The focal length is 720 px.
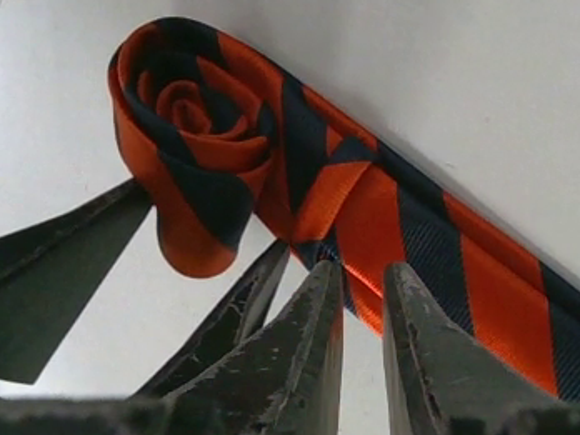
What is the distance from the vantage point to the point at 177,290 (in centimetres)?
32.1

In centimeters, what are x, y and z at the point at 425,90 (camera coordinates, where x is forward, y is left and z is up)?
(21.1, -4.1, 3.8)

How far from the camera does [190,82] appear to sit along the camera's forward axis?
246 millimetres

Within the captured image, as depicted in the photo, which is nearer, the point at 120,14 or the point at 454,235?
the point at 454,235

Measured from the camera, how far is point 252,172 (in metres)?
0.235

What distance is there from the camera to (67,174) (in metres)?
0.355

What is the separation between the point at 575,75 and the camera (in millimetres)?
180

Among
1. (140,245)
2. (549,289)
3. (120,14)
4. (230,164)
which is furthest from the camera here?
(140,245)

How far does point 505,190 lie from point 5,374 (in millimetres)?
158

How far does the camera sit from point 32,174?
0.377 m

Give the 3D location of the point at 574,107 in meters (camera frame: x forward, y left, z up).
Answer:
(0.182, -0.075, 0.029)

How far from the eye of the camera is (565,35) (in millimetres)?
179

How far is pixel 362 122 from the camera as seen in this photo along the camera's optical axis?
230mm

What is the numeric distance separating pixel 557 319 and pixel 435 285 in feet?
0.120

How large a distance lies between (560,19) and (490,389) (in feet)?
0.424

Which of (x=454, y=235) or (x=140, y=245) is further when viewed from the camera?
(x=140, y=245)

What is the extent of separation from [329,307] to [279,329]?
0.051 feet

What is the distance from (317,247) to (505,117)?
0.243 feet

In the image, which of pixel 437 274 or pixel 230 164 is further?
pixel 230 164

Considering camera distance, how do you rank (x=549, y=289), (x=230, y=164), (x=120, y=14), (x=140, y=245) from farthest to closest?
(x=140, y=245)
(x=120, y=14)
(x=230, y=164)
(x=549, y=289)

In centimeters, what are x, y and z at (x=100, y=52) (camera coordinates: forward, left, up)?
(31.3, 8.0, 7.1)

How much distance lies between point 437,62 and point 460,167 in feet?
0.104

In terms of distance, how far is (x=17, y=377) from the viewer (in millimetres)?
233
